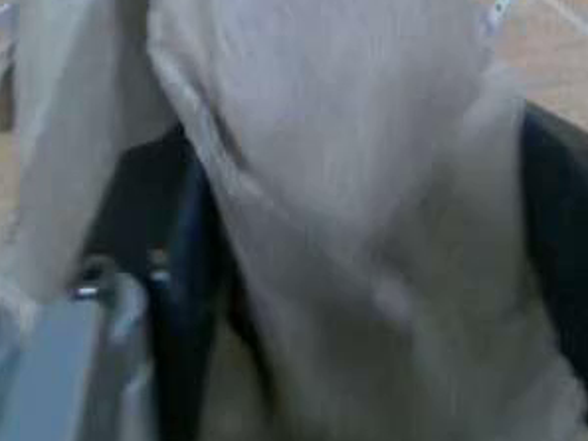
Question: which is deeper the spot at x=517, y=48 or the spot at x=579, y=159
Answer: The spot at x=517, y=48.

Question: depth of the spot at x=58, y=109
Answer: Approx. 12.4 centimeters.

Question: The spot at x=545, y=26 closer than the spot at x=497, y=147?
Answer: No.

Question: Compute the norm of the vector from the spot at x=545, y=26 to the spot at x=468, y=262.
Answer: Approx. 6.5 centimeters.

Question: Tell me the distance from the camera to the spot at x=468, y=262.
Answer: Approx. 12.2 centimeters.

Question: i need the depth for the spot at x=119, y=123
Answer: Approx. 12.5 centimeters.

Question: Give me the direct distance from the spot at x=579, y=159 to the spot at x=517, y=48.
Answer: Approx. 6.2 centimeters.

